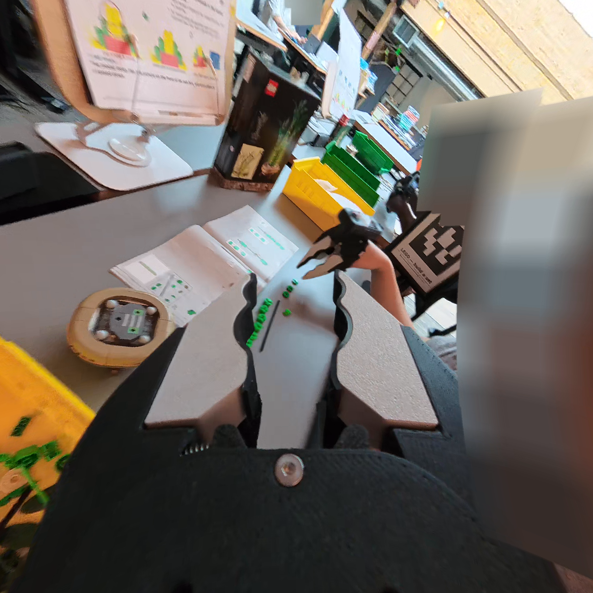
Operator: Say whether the surface at x=437, y=323 sits closer to the lens than the surface at x=161, y=73 does.
Robot: Nope.
Operator: Is the surface at x=258, y=27 located more distant from the camera compared to the surface at x=149, y=259?
Robot: Yep.
Operator: Tell which is farther away: the surface at x=18, y=64 or the surface at x=50, y=248.
Robot: The surface at x=18, y=64.
